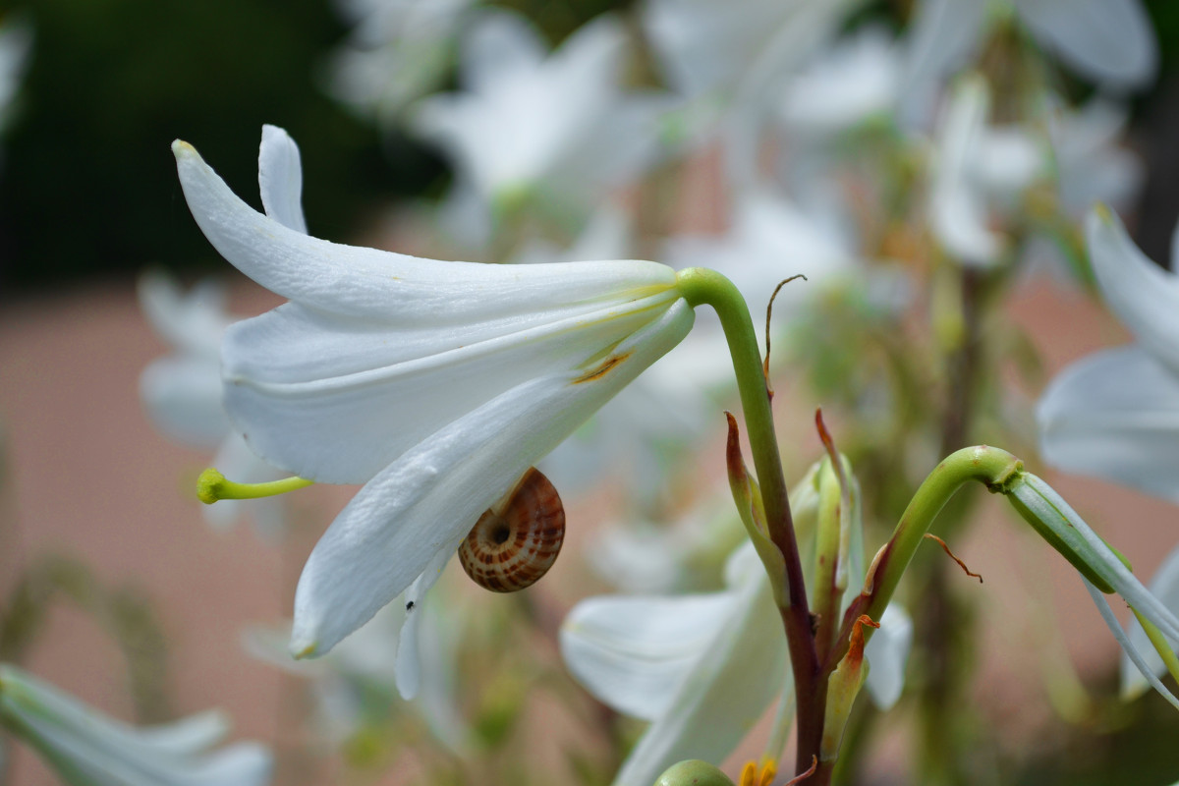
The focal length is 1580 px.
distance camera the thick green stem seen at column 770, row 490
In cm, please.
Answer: 18.7 cm
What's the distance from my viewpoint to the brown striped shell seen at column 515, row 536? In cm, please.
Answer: 20.0 cm
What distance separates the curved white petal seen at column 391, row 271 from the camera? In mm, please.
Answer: 193 mm
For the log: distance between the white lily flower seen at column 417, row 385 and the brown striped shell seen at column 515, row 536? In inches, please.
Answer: 0.9 in
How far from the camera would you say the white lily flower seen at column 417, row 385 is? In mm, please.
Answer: 192 mm
